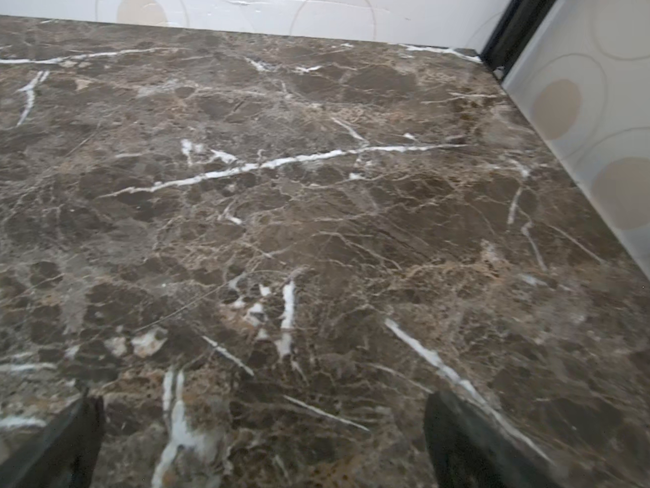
Find which of the spot at 51,459 and the spot at 269,487 lies farther from the camera. Answer: The spot at 269,487.
Find which of the spot at 313,348 and the spot at 86,41 lies farther from the camera. Answer: The spot at 86,41.
Find which of the spot at 184,436 and the spot at 378,262 lies farther from the camera. Answer: The spot at 378,262.
How far away from the viewer does the spot at 403,313 sit? Answer: 19.7 cm.
How much distance lies between the spot at 269,487 and the spot at 313,348, point to point? Answer: 5.7 cm.
